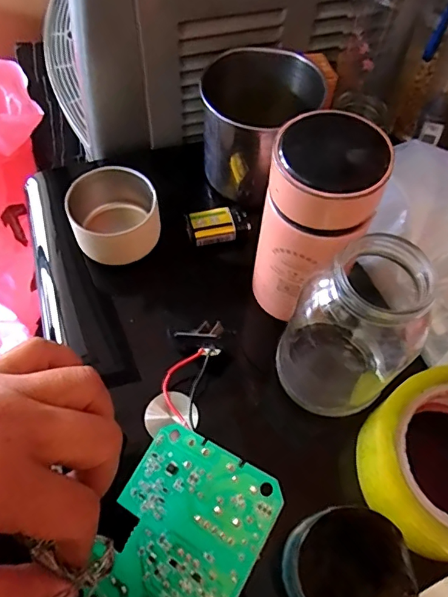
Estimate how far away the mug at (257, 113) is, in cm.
38.6
